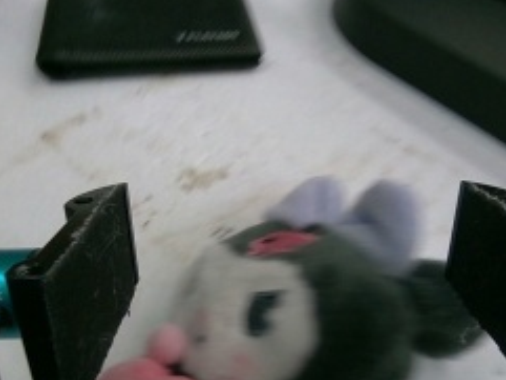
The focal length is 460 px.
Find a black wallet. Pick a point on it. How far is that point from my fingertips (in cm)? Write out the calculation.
Where the fingertips would meet: at (291, 263), depth: about 11.2 cm
Black wallet: at (118, 28), depth: about 24.5 cm
Ahead = object depth - fingertip depth = 24.5 - 11.2 = 13.3 cm
Right of the fingertips: about -8.3 cm
Down from the fingertips: about -11.9 cm
Total distance = sqrt(ahead^2 + right^2 + down^2) = sqrt(13.3^2 + (-8.3)^2 + (-11.9)^2) = 19.7 cm
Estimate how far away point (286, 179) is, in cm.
20.2
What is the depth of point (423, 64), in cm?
23.3
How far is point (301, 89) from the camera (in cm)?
24.2
